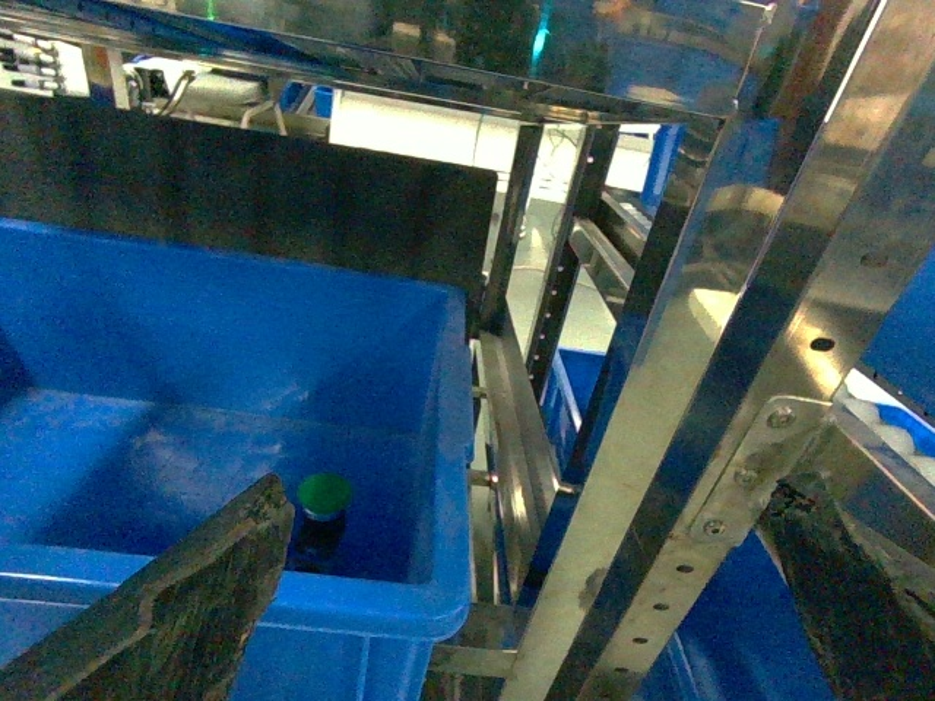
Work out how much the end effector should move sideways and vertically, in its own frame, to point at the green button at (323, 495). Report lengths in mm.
You'd move 120 mm left and 219 mm down.

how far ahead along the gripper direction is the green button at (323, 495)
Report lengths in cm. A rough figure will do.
23 cm ahead.

